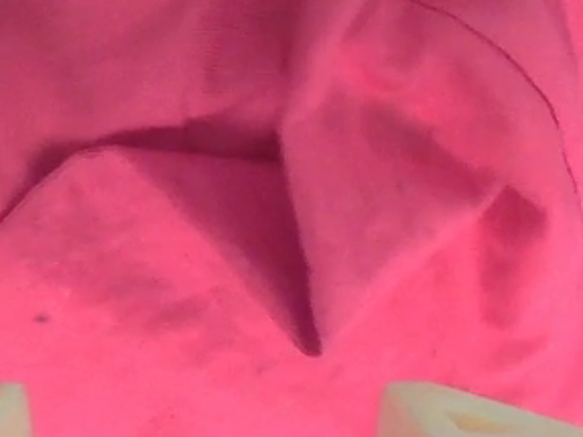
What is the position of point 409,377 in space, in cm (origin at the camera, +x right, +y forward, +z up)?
(2.6, 18.8, -3.5)

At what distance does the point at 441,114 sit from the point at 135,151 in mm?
52

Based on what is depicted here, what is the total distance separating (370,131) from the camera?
0.440 feet

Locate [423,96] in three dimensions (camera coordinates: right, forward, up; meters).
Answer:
(0.022, 0.136, 0.021)

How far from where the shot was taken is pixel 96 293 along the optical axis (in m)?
0.14

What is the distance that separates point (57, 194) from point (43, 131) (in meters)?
0.01

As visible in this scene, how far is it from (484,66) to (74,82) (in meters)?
0.07

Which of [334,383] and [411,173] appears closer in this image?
[411,173]

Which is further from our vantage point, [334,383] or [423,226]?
[334,383]

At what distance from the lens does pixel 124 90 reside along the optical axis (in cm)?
12.2

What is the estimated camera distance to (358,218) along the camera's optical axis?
12.8cm

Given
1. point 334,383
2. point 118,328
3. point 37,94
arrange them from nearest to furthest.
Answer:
point 37,94 < point 118,328 < point 334,383

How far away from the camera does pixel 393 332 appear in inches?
7.03

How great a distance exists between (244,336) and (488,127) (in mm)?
61

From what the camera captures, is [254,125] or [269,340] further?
[269,340]

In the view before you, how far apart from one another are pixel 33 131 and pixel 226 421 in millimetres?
80

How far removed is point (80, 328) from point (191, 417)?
0.124 feet

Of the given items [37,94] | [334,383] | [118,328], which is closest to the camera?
[37,94]

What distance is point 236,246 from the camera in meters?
0.13

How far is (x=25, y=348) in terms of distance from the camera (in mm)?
137

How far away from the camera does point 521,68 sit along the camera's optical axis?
136mm

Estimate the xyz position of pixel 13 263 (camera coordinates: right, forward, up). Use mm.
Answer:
(-45, 126, -7)

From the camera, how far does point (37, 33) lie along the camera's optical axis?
0.11 metres
